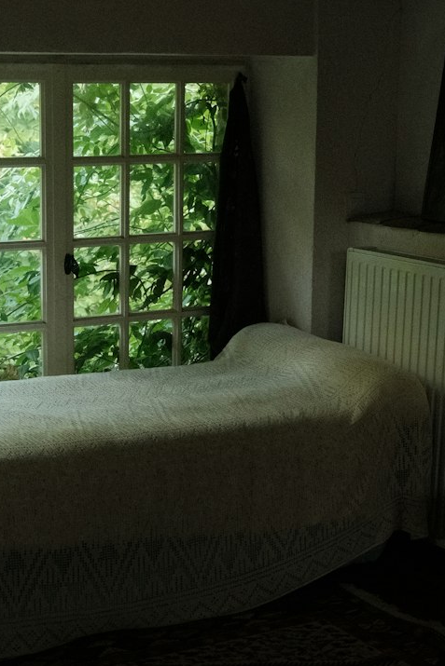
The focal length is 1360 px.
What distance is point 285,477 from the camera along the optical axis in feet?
14.1

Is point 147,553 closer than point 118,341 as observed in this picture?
Yes

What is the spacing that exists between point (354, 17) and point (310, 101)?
355 mm

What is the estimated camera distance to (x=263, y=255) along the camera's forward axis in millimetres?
5415

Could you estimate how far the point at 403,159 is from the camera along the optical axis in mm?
5274

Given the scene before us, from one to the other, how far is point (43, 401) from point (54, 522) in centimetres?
63

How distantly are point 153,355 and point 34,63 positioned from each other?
123 cm

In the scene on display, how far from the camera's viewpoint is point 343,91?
511cm

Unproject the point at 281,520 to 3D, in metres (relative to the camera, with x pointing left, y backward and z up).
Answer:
(-0.19, -4.31, -0.59)

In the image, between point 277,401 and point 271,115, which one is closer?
point 277,401

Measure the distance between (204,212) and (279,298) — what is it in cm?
45

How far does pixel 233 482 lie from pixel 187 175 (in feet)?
5.10

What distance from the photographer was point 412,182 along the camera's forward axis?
5242 millimetres

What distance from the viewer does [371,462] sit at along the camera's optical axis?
451cm

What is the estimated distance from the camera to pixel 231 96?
5283 mm

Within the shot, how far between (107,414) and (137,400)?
217mm

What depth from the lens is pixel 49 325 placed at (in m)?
5.04

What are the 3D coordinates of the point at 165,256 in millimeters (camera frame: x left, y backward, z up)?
(222, -5306, 298)

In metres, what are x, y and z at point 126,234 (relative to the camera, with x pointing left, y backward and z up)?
(0.36, -5.15, 0.37)

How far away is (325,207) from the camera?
5.13 meters

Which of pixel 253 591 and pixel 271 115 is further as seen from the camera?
pixel 271 115
